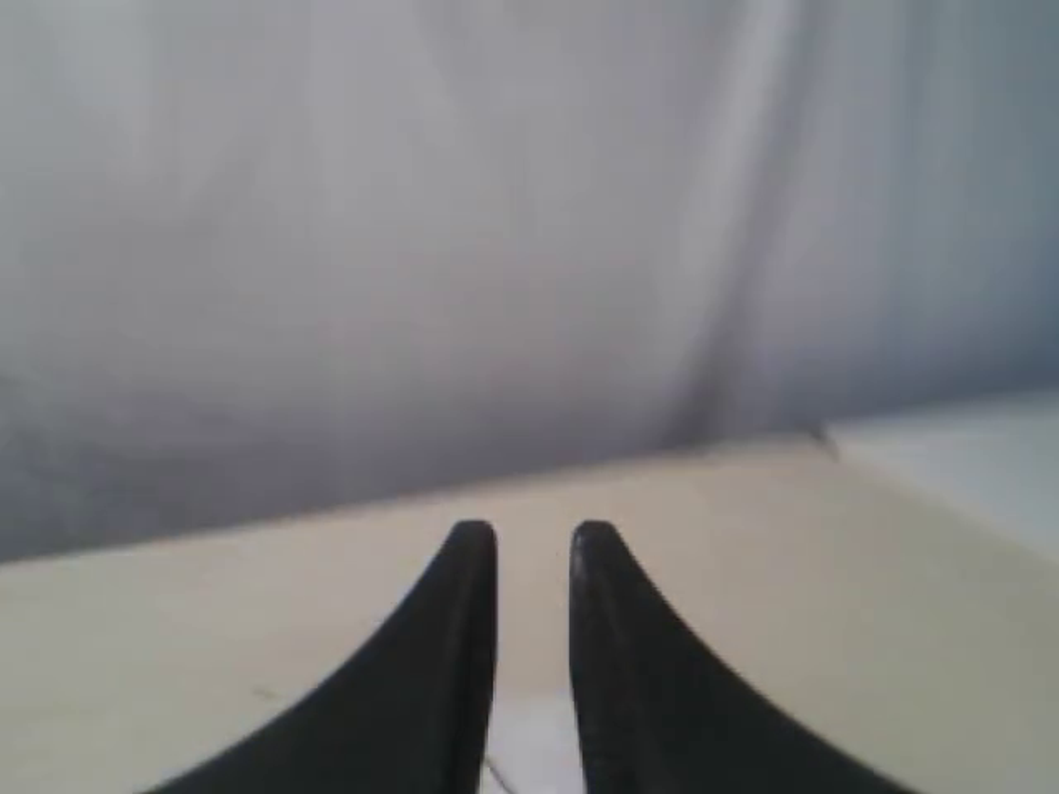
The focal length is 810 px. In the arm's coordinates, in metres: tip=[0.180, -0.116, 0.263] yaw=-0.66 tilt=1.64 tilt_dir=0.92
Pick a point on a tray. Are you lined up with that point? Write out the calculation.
Tray: at (527, 748)
Going straight down, the gripper lands: below the picture
Gap right in the picture: about 0.049 m
Gap up in the picture: about 0.299 m
Picture right, in the arm's axes = (cos(yaw), sin(yaw)) = (cos(-0.66), sin(-0.66)) = (0.790, -0.613)
Picture up, in the arm's axes = (-sin(yaw), cos(yaw)) = (0.613, 0.790)
Move = gap right * picture right + gap up * picture up = 0.049 * (0.790, -0.613) + 0.299 * (0.613, 0.790) = (0.222, 0.206) m
Goal = tip + move = (0.180, -0.116) + (0.222, 0.206) = (0.402, 0.090) m
Distance to move = sqrt(0.222^2 + 0.206^2) = 0.303 m
Lined up (within 0.02 m)? 0.303 >= 0.02, so no
